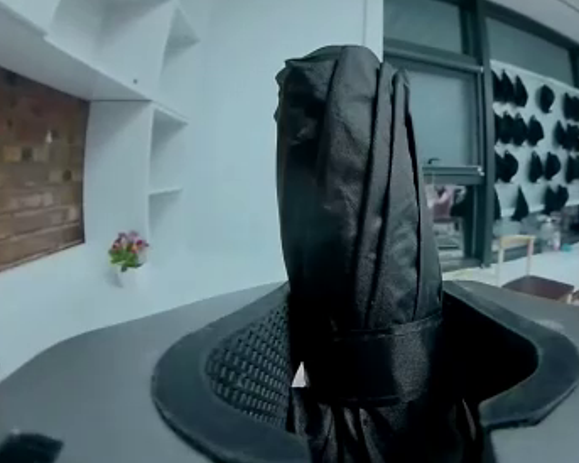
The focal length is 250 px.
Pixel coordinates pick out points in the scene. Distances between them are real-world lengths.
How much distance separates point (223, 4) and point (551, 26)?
9.345 feet

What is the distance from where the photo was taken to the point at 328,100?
86 millimetres

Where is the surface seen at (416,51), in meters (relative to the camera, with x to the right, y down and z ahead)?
(0.753, -1.109, 1.182)

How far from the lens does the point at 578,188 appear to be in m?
1.453

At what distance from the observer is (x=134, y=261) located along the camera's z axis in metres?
0.663

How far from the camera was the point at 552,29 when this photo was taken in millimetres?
1046

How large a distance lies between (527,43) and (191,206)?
9.402ft

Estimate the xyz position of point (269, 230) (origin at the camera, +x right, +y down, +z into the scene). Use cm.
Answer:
(-8.9, -0.3, 116.0)

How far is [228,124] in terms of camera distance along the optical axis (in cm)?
104.7

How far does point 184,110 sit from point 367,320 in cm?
103.8

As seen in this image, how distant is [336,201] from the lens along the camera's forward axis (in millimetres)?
89

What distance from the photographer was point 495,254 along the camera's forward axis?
5.069ft

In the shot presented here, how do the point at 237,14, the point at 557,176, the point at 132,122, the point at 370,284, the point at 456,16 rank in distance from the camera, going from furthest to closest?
the point at 557,176 > the point at 456,16 > the point at 237,14 > the point at 132,122 > the point at 370,284

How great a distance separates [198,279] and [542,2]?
9.672 feet

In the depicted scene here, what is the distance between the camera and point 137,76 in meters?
0.622

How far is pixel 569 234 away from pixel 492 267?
48.16 inches

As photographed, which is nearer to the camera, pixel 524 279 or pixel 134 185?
pixel 134 185

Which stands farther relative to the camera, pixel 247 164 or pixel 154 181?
pixel 247 164

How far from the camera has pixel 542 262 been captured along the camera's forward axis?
1453mm

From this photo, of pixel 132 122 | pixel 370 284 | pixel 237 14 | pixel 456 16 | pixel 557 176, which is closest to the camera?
pixel 370 284

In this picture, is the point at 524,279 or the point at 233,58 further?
the point at 524,279

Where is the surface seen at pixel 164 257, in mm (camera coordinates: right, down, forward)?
(-456, 107, 966)

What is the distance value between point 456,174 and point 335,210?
5.599 feet
